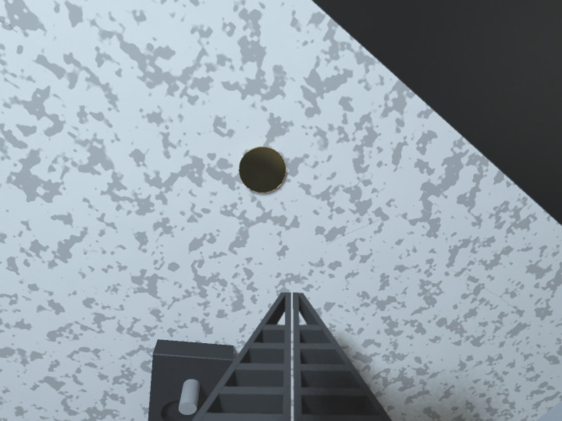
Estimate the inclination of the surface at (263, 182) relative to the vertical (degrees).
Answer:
about 90 degrees
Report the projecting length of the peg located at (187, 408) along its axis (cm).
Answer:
about 1.6 centimetres
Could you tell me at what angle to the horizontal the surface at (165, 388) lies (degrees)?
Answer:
about 0 degrees
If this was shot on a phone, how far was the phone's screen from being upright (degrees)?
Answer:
about 67 degrees
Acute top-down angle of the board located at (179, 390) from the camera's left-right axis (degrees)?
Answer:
about 79 degrees
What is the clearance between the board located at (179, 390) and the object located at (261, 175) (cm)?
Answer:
about 10.3 centimetres
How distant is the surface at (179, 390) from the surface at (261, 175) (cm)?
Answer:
about 14.2 centimetres
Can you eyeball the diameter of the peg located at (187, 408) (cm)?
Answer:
about 1.0 centimetres
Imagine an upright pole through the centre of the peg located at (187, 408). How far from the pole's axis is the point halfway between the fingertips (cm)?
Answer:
about 11.1 centimetres
